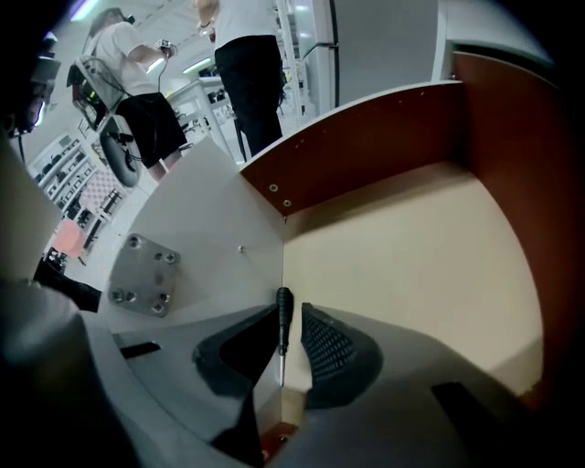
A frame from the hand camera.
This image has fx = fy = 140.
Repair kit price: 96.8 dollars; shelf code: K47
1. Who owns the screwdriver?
The photo can't tell me who owns the screwdriver.
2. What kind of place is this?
A bright indoor room, like a workshop or lab
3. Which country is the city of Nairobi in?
Kenya
4. I'd like the distance from the camera to the tan floor near 402,264. Give it in m.
0.105
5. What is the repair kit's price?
96.8 dollars
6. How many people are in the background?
There are two people in the background.
7. whats closer to the camera the thin screwdriver near 282,319 or the point at 280,206
thin screwdriver near 282,319
